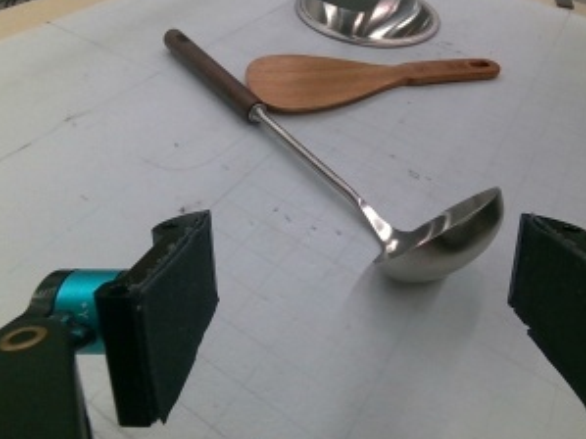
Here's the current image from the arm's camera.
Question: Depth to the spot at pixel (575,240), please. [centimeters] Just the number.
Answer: 8.3

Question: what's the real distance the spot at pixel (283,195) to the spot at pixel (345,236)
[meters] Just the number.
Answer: 0.047

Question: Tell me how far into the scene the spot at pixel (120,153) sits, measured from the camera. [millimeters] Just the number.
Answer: 276

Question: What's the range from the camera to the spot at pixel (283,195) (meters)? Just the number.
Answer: 0.258

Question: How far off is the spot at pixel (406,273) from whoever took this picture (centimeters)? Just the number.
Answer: 20.3

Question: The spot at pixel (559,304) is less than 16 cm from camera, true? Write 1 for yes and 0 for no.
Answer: 1

